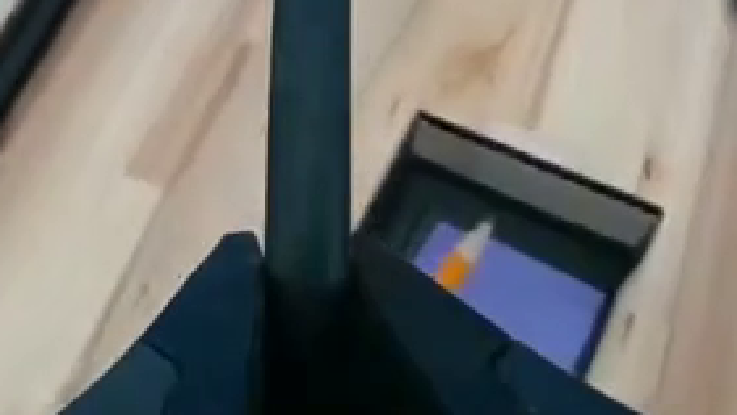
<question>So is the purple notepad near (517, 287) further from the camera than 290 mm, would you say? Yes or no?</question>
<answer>Yes</answer>
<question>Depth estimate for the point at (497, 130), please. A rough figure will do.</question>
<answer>422 mm</answer>
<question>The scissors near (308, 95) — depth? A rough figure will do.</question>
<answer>98 mm</answer>
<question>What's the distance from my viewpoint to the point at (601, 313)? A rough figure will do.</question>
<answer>379 mm</answer>
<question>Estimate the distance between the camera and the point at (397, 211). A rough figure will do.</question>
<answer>397 mm</answer>
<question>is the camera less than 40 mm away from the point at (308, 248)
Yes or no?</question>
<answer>No</answer>
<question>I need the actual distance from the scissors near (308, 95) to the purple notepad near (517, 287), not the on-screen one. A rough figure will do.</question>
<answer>294 mm</answer>
